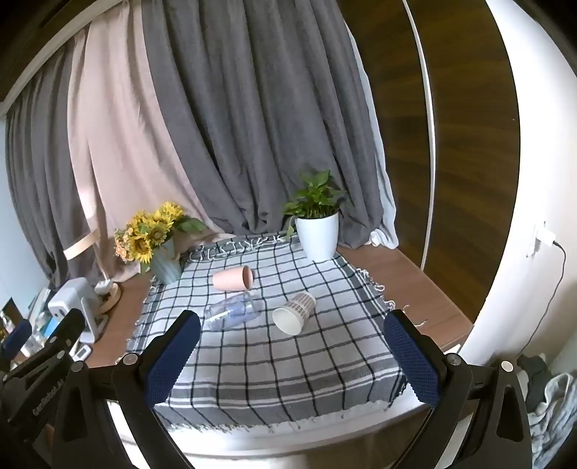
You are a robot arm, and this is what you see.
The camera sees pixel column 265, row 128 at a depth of 0.62 metres.
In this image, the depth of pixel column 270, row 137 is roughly 0.66 metres.
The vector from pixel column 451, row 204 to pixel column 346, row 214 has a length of 0.38 metres.
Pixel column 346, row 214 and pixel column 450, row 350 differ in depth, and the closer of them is pixel column 450, row 350.
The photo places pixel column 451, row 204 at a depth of 0.41 metres.
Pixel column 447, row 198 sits 0.42 metres from the camera.
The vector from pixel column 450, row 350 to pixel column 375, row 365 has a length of 0.21 metres.
